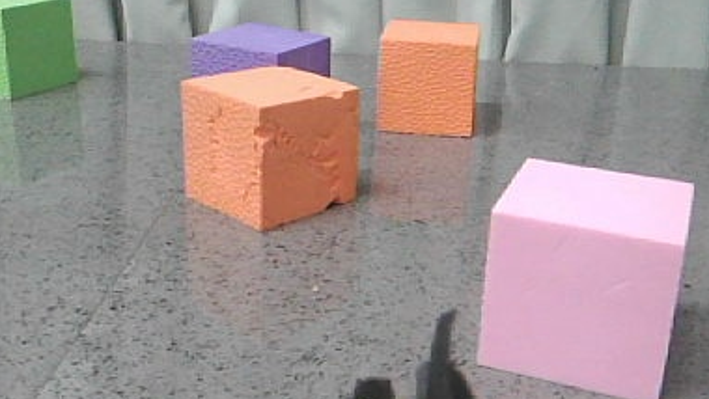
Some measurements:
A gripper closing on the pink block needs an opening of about 6 cm.
